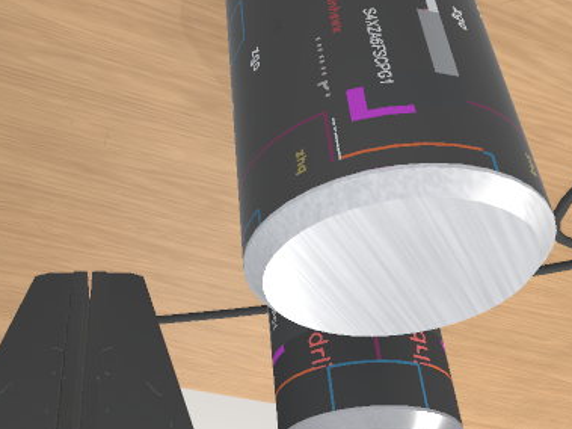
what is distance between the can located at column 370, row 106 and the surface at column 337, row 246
2.9 centimeters.
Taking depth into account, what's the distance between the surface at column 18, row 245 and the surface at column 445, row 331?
25.8 centimeters.
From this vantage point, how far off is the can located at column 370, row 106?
15.6 centimeters.
